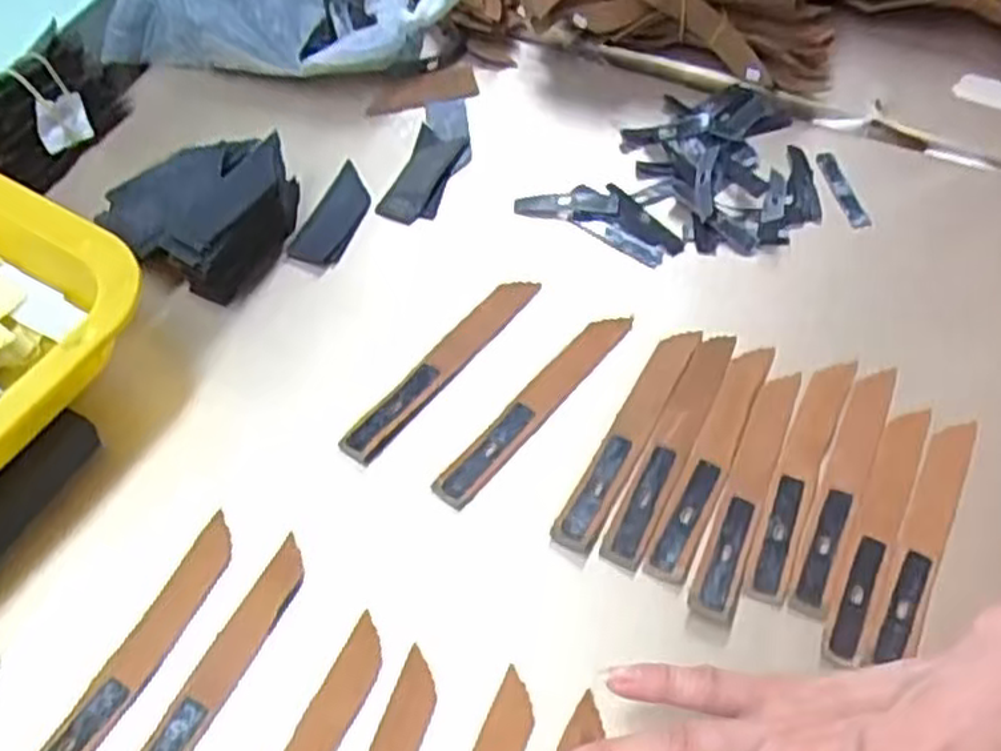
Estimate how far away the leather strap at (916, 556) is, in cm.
36.6
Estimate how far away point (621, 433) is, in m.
0.389
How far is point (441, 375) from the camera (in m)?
0.414
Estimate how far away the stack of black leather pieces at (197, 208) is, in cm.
43.9
